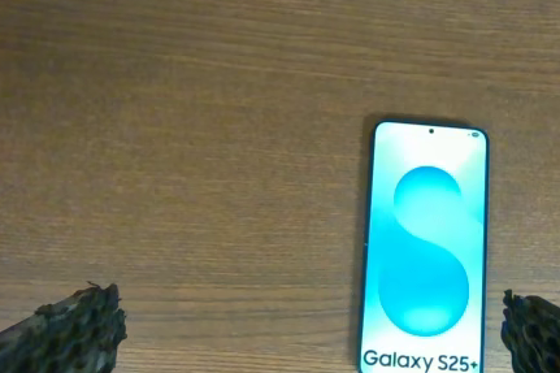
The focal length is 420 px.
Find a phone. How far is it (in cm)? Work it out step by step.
Location: (422, 296)
Edge pixels: (365, 250), (485, 257)
Apparent span = sqrt((485 - 365)^2 + (257 - 250)^2) = 120 px
Actual span: about 7.5 cm
Distance = focal length * actual span / apparent span = 420 * 7.5 / 120 = 26.2 cm
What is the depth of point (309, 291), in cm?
26.1
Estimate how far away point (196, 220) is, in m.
0.264
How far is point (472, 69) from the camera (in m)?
0.291
